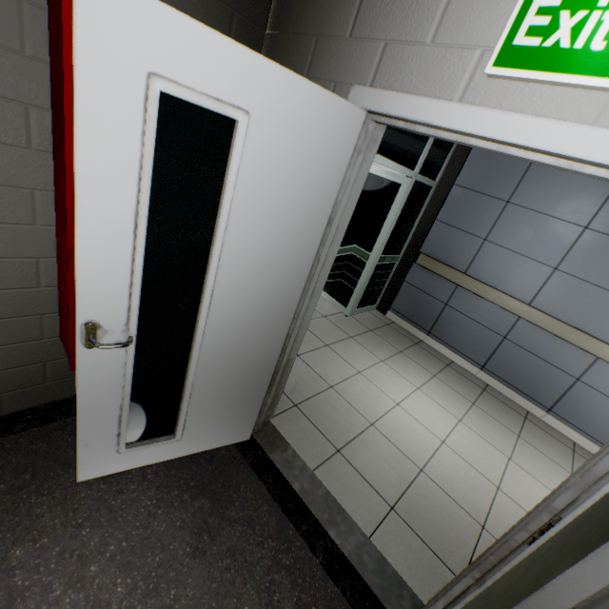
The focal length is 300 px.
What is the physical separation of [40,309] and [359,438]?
2321 mm

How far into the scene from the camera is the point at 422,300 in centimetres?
454

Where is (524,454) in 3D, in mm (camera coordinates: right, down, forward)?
(2182, 1484, 3016)

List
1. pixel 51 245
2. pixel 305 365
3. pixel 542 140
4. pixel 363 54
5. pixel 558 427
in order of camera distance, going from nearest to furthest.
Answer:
1. pixel 542 140
2. pixel 363 54
3. pixel 51 245
4. pixel 305 365
5. pixel 558 427

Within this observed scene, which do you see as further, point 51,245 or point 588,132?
point 51,245

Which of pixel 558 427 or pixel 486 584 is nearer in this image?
pixel 486 584

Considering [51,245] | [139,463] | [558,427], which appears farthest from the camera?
[558,427]

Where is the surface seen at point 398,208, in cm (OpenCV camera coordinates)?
(116, -118, 377)

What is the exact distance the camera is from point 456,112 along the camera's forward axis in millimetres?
1068

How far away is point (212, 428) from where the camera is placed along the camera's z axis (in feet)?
6.23

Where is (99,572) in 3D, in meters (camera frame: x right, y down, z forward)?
(-0.91, 1.18, 1.35)

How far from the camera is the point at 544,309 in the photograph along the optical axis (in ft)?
11.7

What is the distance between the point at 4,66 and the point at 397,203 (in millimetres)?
3471

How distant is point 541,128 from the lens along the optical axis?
920mm

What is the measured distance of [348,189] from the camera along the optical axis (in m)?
1.50

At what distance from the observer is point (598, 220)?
318cm

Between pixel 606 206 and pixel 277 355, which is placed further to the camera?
pixel 606 206

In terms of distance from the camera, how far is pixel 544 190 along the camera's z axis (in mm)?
3443

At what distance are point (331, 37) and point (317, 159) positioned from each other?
63 cm

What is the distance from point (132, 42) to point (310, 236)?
898mm

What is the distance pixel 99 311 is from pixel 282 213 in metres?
0.83

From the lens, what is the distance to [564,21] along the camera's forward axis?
0.85m

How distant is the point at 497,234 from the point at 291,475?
12.0 feet
